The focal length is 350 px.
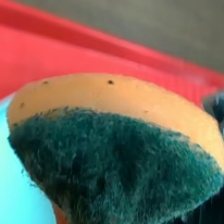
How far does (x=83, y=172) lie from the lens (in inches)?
3.26

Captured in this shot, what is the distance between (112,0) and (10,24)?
0.125 meters

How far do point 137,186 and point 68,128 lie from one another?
0.84 inches

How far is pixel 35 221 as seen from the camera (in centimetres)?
26.3

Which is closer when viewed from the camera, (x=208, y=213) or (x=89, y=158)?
(x=89, y=158)

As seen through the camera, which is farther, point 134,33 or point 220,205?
point 134,33

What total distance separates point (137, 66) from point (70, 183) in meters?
0.289

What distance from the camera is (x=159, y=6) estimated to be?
1.326 ft

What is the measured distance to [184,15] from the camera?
0.437m

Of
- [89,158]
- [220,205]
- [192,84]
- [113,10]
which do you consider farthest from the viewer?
[192,84]

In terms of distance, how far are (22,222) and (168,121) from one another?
0.665 feet

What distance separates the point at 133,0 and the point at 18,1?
14.0 cm

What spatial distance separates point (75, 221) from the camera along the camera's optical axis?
0.267ft

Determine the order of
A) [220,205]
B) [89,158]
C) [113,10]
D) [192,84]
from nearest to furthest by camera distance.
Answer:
[89,158] < [220,205] < [113,10] < [192,84]

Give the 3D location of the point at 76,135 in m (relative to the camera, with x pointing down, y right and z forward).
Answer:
(0.006, -0.008, 0.083)

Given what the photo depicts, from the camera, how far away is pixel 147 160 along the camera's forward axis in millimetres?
84

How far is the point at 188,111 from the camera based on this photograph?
0.095 m

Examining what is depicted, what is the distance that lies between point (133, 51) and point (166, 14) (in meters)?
0.094

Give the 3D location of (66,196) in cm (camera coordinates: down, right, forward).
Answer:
(2.0, -1.1, 8.3)

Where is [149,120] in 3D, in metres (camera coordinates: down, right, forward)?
(0.002, 0.009, 0.084)

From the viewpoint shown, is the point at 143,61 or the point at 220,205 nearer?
the point at 220,205

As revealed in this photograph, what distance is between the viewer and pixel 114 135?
0.084 metres

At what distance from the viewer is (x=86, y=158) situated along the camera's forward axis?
8.3 cm
